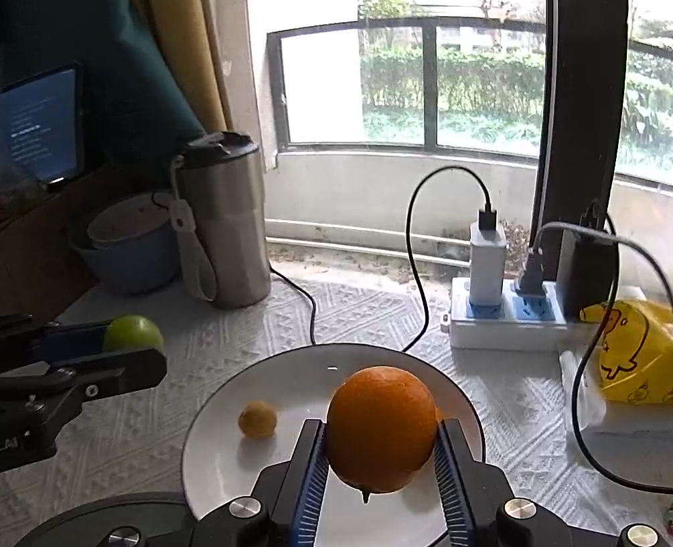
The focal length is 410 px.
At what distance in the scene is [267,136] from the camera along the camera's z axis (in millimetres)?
2008

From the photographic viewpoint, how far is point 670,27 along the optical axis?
1.025 meters

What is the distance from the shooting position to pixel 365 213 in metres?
1.972

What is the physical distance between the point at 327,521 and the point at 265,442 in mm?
73

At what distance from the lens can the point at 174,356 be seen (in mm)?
351

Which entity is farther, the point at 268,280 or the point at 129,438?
the point at 268,280

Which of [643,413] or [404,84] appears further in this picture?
[404,84]

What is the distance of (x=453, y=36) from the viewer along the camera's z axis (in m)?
1.499

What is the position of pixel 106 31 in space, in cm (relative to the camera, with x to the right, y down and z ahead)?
(-22.0, -23.3, 29.5)

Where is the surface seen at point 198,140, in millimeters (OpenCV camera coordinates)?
(-128, -124, 353)

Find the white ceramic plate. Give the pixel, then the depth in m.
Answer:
[211,473], 0.221 m

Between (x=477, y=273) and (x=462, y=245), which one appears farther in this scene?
(x=462, y=245)

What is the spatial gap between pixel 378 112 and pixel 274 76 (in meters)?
0.559

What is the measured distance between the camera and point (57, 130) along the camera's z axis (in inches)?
17.63

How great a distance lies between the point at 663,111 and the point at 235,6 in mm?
1927

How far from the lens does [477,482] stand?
0.081 metres

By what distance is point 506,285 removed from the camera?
1.141 ft

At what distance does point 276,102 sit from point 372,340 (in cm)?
188.2
